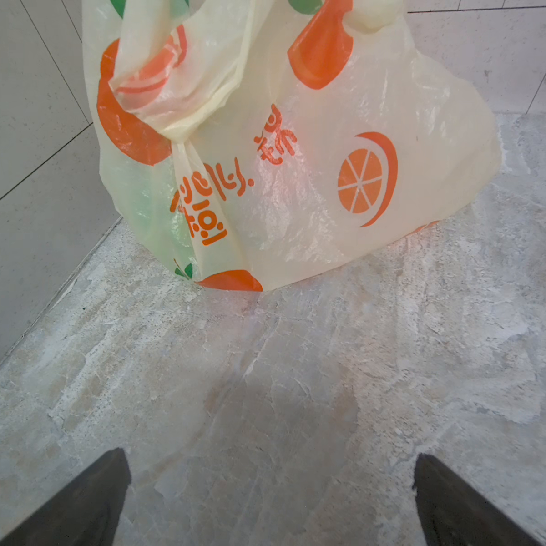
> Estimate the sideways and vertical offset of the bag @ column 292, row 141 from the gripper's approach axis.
Shift 0.9 cm right and 7.7 cm up.
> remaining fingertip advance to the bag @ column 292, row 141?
11.5 cm along the approach axis.
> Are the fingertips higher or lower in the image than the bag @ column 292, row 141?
In the image, the fingertips appear lower than the bag @ column 292, row 141.
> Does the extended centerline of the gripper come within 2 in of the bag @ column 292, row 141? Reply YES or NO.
NO.
